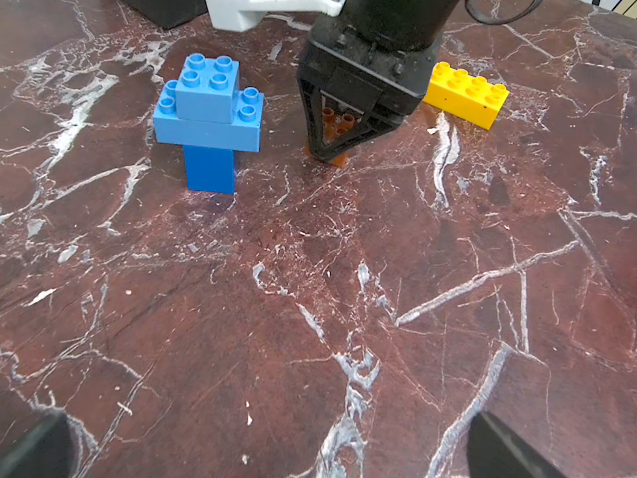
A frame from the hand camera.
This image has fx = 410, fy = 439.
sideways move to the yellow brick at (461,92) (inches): right by 6.4
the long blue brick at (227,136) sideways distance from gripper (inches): left by 0.9
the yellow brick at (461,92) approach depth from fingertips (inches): 10.8
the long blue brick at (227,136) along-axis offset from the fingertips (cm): 16.8
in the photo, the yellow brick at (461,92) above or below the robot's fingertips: above
